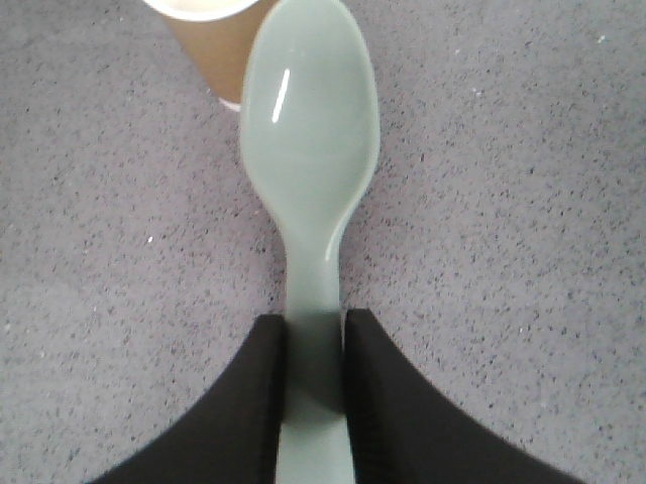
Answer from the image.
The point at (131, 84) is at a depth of 15.6 inches.
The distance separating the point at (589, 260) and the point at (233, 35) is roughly 10.5 inches.
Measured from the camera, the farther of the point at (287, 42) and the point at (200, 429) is the point at (287, 42).
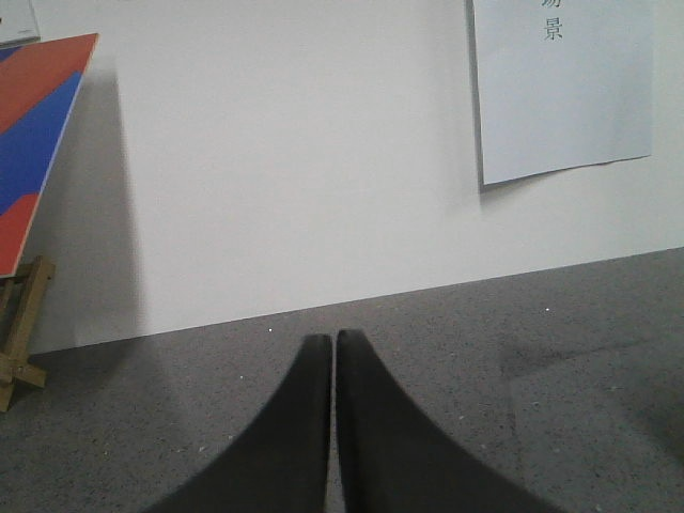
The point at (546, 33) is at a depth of 22.6 inches.
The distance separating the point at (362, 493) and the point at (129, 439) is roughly 16.1 inches.
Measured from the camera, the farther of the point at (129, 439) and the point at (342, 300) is the point at (342, 300).
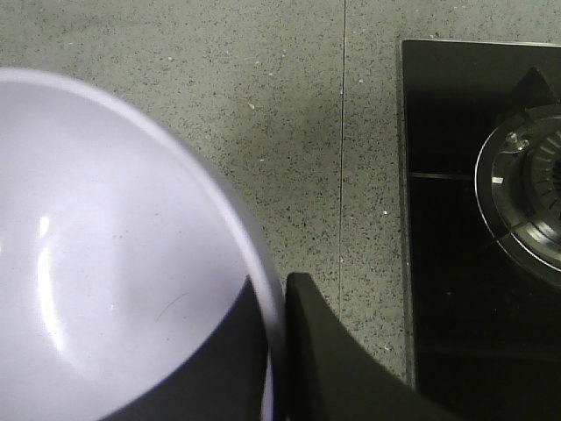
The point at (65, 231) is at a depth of 5.8 inches.
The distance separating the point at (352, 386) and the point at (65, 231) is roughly 4.6 inches.
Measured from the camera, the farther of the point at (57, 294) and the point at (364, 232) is the point at (364, 232).
